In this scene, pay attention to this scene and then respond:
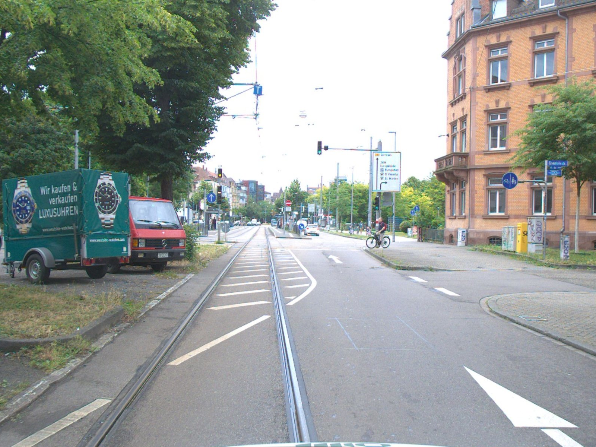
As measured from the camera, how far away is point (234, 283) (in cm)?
1462

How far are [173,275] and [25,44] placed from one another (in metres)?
8.41

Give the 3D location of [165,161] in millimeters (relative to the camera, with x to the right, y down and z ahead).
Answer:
(-4016, -1796, 18263)

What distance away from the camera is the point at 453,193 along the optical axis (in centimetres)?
4094

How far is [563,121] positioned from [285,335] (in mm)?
19916

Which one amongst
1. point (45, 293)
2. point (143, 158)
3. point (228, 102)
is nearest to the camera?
point (45, 293)

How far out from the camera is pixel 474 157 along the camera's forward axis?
3660cm

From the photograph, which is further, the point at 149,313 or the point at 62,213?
the point at 62,213

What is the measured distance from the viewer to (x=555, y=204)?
33.3 m

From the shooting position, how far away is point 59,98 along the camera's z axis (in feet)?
32.0

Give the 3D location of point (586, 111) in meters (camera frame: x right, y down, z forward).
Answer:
(11.17, -4.12, 23.00)

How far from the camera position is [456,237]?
129ft

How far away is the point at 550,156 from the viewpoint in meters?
23.5

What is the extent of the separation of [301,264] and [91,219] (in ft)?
30.6

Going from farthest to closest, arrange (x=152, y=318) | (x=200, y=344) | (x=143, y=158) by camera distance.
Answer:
(x=143, y=158), (x=152, y=318), (x=200, y=344)

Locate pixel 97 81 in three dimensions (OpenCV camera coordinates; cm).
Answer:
(-287, -194, 866)

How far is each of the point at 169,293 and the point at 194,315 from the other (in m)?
2.62

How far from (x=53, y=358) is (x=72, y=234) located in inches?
273

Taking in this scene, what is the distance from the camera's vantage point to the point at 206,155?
18.3 metres

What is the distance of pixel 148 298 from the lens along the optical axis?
11362 mm

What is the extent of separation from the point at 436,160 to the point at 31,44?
35792 mm

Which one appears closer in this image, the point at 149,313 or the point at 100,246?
the point at 149,313

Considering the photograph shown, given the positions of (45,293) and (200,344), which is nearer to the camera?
(200,344)
